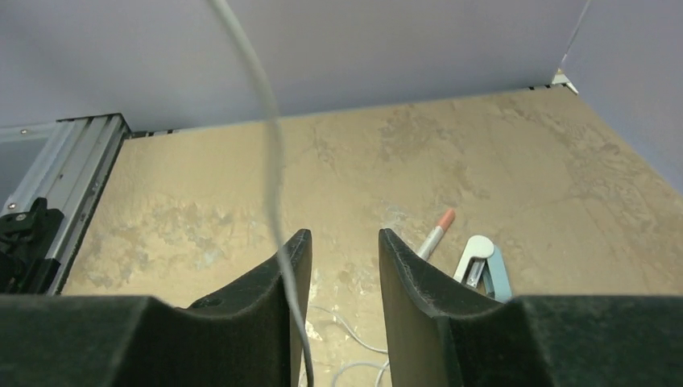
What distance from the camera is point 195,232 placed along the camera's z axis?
1.323 ft

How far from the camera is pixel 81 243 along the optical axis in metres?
0.41

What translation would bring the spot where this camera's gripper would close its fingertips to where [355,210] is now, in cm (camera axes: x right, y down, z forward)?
(1.0, -0.2, 26.6)

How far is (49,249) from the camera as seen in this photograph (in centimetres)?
39.0

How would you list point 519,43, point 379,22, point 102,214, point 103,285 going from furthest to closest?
point 519,43 > point 379,22 > point 102,214 > point 103,285

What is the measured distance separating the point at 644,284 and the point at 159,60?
0.65m

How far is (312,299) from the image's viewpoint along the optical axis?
34.5 cm

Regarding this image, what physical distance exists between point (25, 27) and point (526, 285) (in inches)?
26.17

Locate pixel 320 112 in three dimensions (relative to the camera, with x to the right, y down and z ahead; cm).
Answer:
(-4.6, -14.6, 59.1)

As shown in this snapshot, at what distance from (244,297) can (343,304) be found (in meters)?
0.28

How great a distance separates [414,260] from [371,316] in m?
0.24

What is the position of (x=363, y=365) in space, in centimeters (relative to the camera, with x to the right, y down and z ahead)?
(1.3, 14.5, 30.3)

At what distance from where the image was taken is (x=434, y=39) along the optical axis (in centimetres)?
52.9

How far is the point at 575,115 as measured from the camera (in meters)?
0.52

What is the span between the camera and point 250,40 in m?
0.49

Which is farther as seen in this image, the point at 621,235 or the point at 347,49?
the point at 347,49

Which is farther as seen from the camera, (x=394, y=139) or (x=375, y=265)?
(x=394, y=139)

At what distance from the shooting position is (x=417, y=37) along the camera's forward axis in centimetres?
52.2

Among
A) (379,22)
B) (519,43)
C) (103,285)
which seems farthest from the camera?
(519,43)

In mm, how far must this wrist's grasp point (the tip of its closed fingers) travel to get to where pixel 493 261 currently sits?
239

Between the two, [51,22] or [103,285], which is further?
[51,22]

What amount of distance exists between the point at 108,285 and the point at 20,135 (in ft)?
1.13

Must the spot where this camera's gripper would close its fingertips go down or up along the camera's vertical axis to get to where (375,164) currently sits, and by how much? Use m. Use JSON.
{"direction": "up", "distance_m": 0.061}

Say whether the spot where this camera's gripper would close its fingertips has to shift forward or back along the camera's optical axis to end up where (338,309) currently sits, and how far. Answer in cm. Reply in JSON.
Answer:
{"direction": "forward", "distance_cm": 18.8}

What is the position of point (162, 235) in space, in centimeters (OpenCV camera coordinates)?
(-21.5, 4.2, 40.2)

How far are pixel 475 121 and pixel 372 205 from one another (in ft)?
0.74

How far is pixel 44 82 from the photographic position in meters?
0.49
